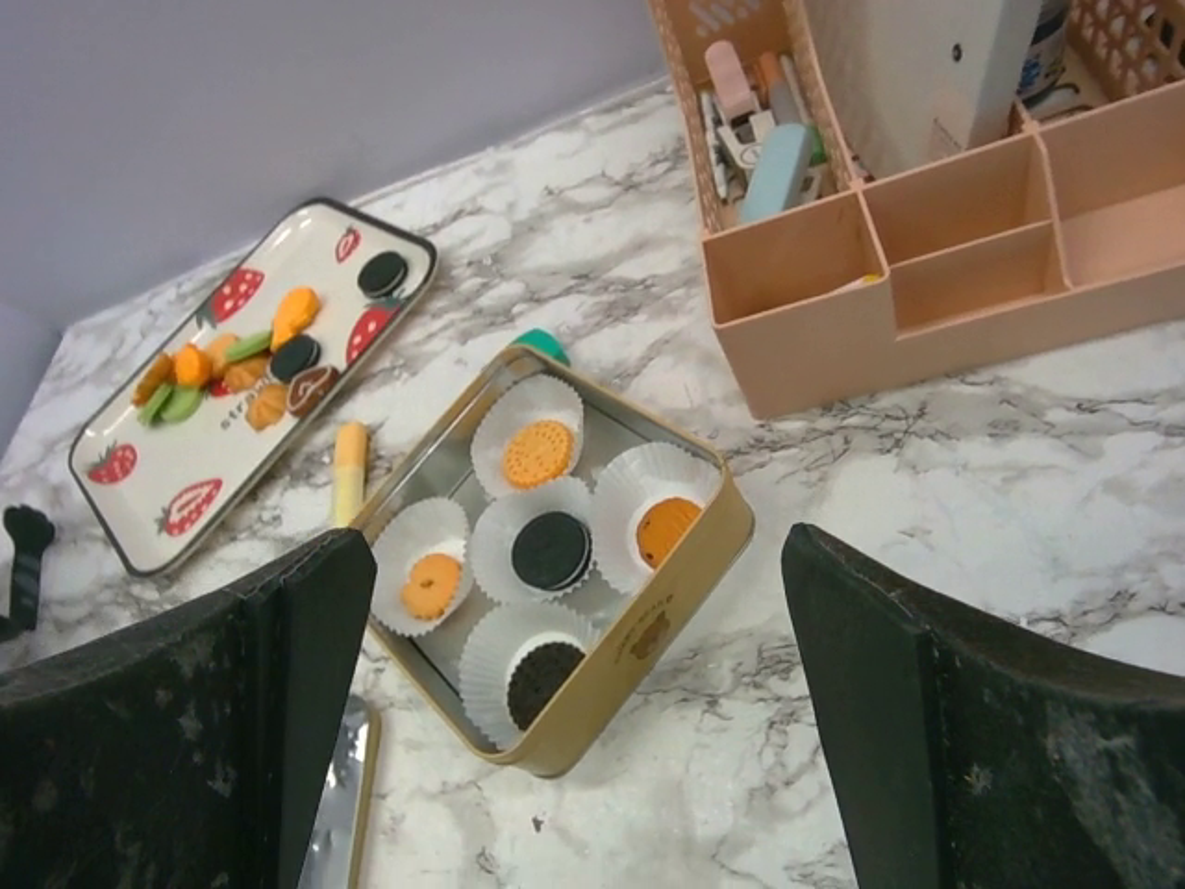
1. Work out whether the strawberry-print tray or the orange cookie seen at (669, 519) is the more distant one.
strawberry-print tray
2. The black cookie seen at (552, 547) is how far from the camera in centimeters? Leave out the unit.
41
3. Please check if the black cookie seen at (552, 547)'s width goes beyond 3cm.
Yes.
